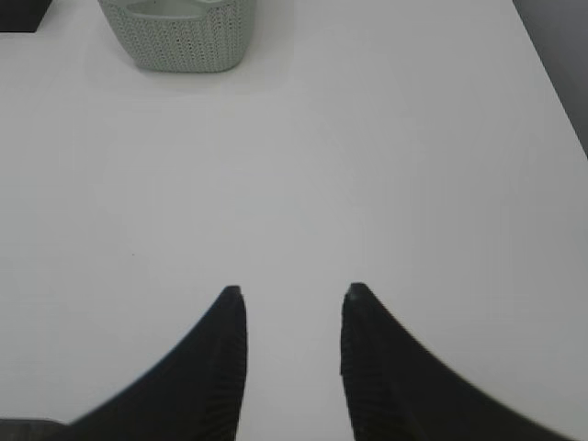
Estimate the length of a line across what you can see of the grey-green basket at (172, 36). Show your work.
Real span ≈ 13.4 cm
Edges: (117, 36), (250, 36)
Span in pixels = 250 − 117 = 133 px
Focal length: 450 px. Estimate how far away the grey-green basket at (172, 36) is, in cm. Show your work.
Depth = focal length × real span / span in pixels = 450 × 13.4 / 133 = 45.3 cm
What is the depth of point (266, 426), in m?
0.302
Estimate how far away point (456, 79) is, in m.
0.495
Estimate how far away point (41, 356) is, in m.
0.326
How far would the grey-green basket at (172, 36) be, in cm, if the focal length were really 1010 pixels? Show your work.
Depth = focal length × real span / span in pixels = 1010 × 13.4 / 133 = 101.8 cm
